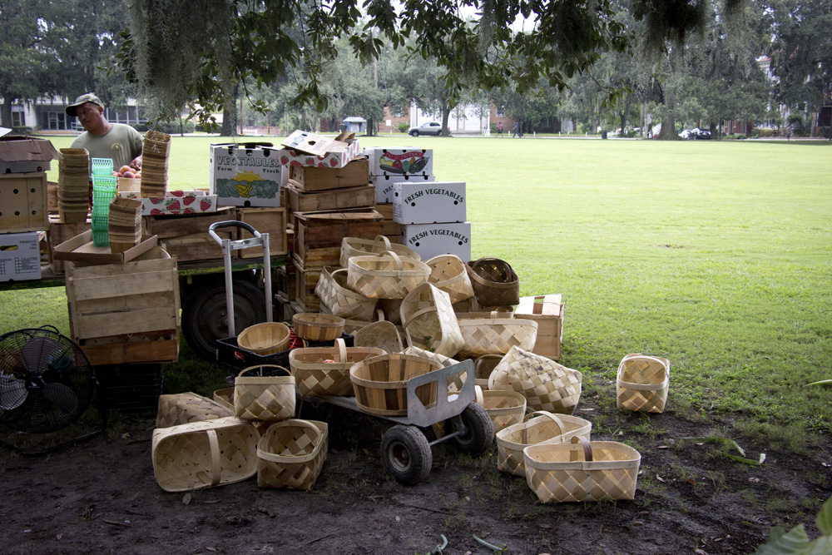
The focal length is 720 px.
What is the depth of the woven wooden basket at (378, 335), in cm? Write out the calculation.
Opposite edges: (354, 337), (403, 347)
True size ~ 40.0 cm
Size in pixels = sqrt((403 - 354)**2 + (347 - 337)**2) = 50 px
Distance = focal length * true size / size in pixels = 720 * 40.0 / 50 = 576.0 cm
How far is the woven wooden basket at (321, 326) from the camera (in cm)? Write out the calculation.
Opposite edges: (292, 322), (345, 324)
True size ~ 37.8 cm
Size in pixels = sqrt((345 - 292)**2 + (324 - 322)**2) = 53 px
Distance = focal length * true size / size in pixels = 720 * 37.8 / 53 = 513.5 cm
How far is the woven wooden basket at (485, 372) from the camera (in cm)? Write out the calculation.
Opposite edges: (498, 354), (482, 389)
True size ~ 30.1 cm
Size in pixels = sqrt((498 - 482)**2 + (389 - 354)**2) = 38 px
Distance = focal length * true size / size in pixels = 720 * 30.1 / 38 = 570.3 cm
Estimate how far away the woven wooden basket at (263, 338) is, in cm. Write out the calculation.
Opposite edges: (238, 344), (289, 333)
True size ~ 38.9 cm
Size in pixels = sqrt((289 - 238)**2 + (344 - 333)**2) = 52 px
Distance = focal length * true size / size in pixels = 720 * 38.9 / 52 = 538.6 cm
